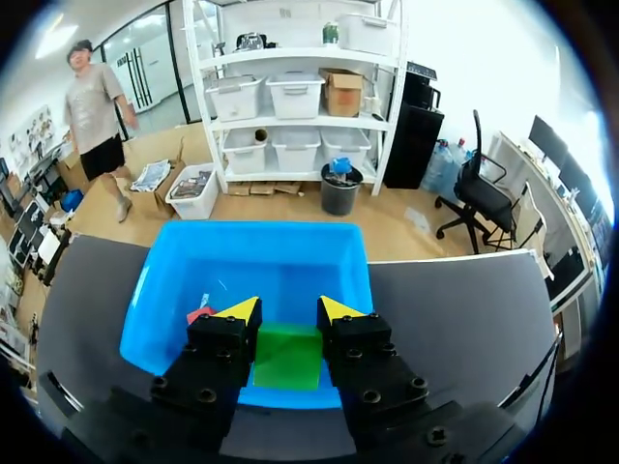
**Question:** Tell me the distance from the viewpoint to the green cube at column 288, row 356. No need to be exact. Spell it out.
**Answer:** Eight centimetres.

**Question:** Length of the straight line joining point column 273, row 134 and the green cube at column 288, row 356? No need to be exact. Spell it out.
**Answer:** One hundred thirty-two centimetres.

**Question:** Between point column 144, row 210 and point column 257, row 60, how far is it? No need to be exact. Spell it out.
**Answer:** One hundred forty centimetres.

**Question:** Which one is more distant from the lens: point column 132, row 137 or point column 273, row 134?
**Answer:** Point column 132, row 137.

**Question:** Of the two, point column 257, row 60 and point column 144, row 210, which one is farther back?
**Answer:** Point column 144, row 210.

**Question:** Is point column 176, row 202 or is point column 362, row 240 the farther one from the camera?
**Answer:** Point column 176, row 202.

**Question:** Point column 176, row 202 to point column 132, row 137, how far? No need to be exact. Spell it out.
**Answer:** Three hundred two centimetres.

